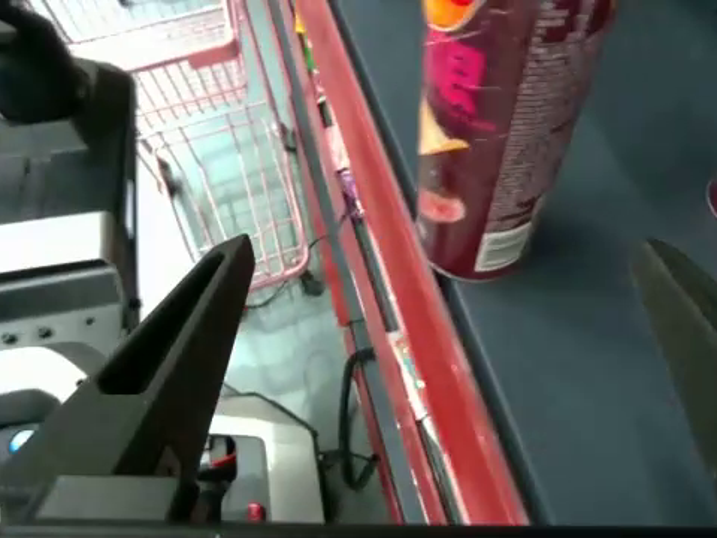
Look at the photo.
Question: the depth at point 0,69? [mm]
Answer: Close to 445 mm.

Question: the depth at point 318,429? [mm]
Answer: Close to 1146 mm.

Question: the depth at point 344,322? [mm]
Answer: Close to 1221 mm.

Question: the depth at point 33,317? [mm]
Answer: Close to 422 mm.

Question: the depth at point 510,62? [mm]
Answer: Close to 151 mm.

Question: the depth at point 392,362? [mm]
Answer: Close to 683 mm.

